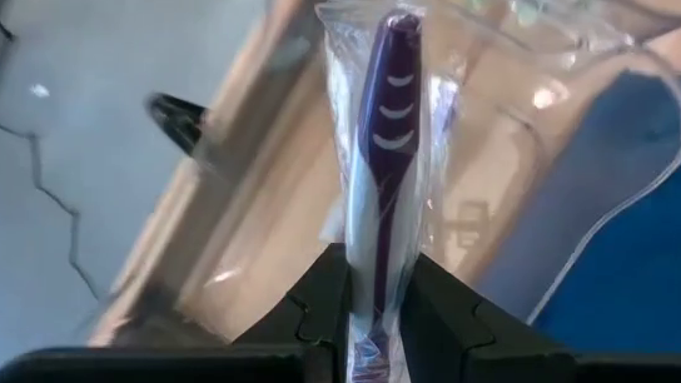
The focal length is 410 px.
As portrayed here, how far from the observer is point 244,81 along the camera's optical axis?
0.808 ft

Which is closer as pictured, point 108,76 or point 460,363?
point 460,363

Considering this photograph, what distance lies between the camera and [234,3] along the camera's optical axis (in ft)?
3.89

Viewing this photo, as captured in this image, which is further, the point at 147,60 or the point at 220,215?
the point at 147,60

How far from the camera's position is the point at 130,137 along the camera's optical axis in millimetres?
1237

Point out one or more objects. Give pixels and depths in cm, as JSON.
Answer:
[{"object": "purple toothbrush", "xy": [387, 122], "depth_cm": 7.4}]

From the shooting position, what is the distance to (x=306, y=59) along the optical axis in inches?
10.20

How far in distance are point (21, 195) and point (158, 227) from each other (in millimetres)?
1400

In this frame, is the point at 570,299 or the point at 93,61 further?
the point at 93,61

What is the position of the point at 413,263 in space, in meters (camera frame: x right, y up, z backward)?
(0.017, -0.016, -0.092)

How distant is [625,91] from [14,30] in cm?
169.9

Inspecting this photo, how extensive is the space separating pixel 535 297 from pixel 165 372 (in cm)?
24.3

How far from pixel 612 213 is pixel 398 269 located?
0.20 meters

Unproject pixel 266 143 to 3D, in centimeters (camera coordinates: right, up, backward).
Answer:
(-4.9, 3.1, -26.5)

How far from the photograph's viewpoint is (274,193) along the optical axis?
0.875ft

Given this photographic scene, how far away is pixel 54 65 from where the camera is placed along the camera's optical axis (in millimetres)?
1286

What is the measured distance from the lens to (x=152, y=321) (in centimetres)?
27.1

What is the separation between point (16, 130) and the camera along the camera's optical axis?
131.0 cm
